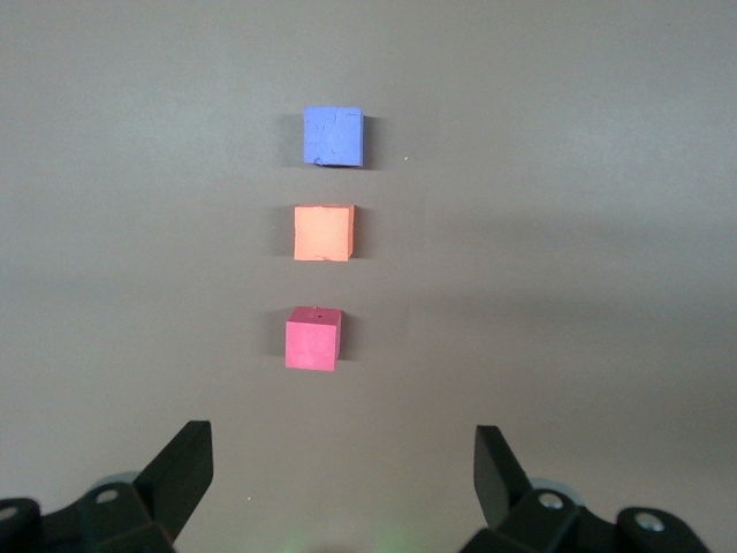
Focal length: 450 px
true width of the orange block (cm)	6.5
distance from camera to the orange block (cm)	50.0
